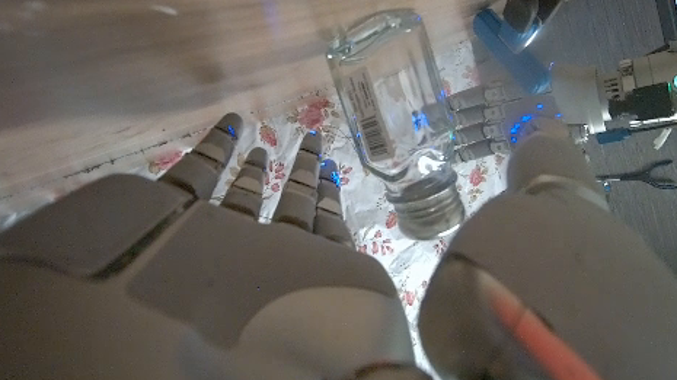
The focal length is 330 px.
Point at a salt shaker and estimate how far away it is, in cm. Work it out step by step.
Pixel: (392, 124)
Opposite edges: (353, 142), (452, 109)
Apparent size = √((452 - 353)² + (142 - 109)²) = 104 px
True size ≈ 4.8 cm
Distance from the camera = focal length × true size / apparent size = 330 × 4.8 / 104 = 15.2 cm
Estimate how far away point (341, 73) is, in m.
0.152
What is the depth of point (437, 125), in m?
0.147
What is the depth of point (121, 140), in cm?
20.0
